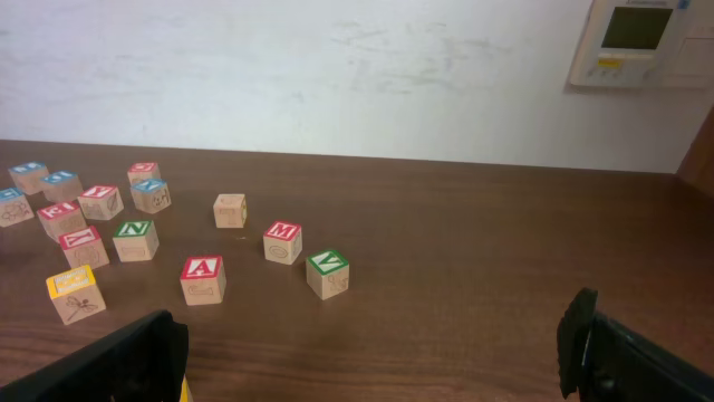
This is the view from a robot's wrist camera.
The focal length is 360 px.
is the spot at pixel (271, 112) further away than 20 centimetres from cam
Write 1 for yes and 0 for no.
1

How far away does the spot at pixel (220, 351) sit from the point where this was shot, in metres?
The camera is 0.282 metres from the spot at pixel (220, 351).

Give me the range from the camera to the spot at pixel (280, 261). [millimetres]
The camera is 375 millimetres from the spot at pixel (280, 261).

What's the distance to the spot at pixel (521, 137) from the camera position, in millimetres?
Maybe 605 millimetres.

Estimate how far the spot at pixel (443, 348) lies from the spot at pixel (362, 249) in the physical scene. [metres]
Approximately 0.143 metres.

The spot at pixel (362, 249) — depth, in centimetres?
The camera is 40.2 centimetres from the spot at pixel (362, 249).

